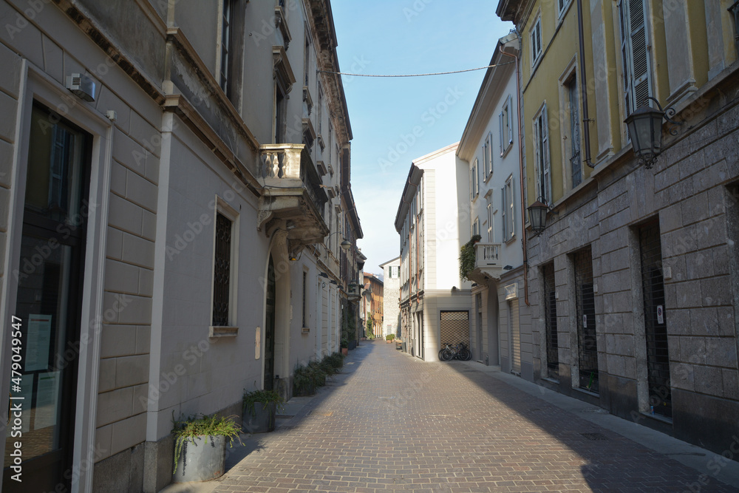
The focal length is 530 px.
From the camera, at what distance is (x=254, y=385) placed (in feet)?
30.3

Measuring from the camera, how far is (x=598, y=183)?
1036 centimetres

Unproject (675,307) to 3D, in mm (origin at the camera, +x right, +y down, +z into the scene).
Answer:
(4327, 858, 7492)

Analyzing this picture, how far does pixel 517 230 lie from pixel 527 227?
140cm

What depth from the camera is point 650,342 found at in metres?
8.69

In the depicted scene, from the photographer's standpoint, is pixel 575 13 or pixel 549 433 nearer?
pixel 549 433

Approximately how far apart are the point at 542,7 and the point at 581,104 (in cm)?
456

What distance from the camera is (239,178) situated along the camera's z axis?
328 inches

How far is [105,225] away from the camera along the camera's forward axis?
177 inches

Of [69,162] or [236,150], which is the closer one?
[69,162]

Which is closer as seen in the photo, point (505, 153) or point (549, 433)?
point (549, 433)

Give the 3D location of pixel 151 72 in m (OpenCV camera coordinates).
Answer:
(-2.23, -1.78, 5.41)

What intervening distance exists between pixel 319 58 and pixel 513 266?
9.59 m

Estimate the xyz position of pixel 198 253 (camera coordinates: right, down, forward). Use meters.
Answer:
(-2.12, 0.08, 6.55)

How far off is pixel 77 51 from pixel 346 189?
2555 cm

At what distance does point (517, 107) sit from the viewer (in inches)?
669

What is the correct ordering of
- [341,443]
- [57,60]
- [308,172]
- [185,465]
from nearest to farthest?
[57,60], [185,465], [341,443], [308,172]

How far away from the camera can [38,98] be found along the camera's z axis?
3.70m

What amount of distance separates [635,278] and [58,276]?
8.48 metres

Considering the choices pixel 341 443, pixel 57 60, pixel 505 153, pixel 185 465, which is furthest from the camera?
pixel 505 153

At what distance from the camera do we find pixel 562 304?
1246cm

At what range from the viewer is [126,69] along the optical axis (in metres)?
4.85

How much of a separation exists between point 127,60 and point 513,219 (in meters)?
14.5
